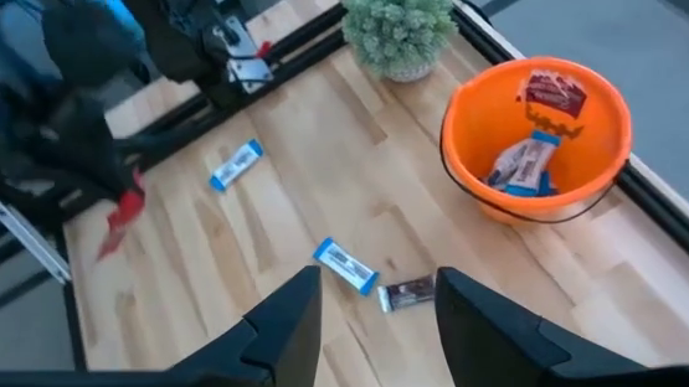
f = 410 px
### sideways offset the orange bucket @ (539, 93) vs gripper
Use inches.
Right by 7.8 in.

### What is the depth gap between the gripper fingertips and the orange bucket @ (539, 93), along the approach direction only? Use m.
0.371 m.

